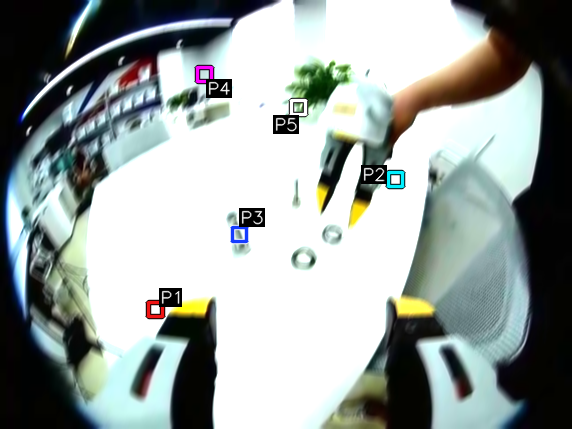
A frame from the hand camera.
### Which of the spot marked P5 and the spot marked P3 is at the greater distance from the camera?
The spot marked P5 is deeper.

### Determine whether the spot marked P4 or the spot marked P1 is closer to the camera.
The spot marked P1 is closer.

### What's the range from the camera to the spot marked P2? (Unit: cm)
About 45.1 cm from the camera.

